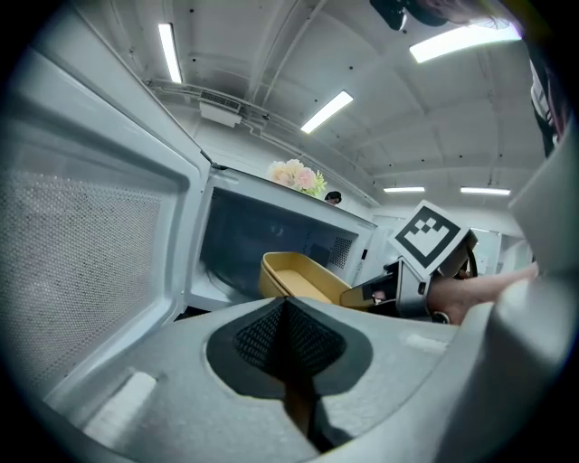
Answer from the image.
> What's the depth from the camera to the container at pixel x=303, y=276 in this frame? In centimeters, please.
26.3 cm.
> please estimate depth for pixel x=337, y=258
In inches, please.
12.2 in.
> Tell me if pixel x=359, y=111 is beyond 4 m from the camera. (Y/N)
N.
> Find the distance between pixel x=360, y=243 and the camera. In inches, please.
10.5 in.
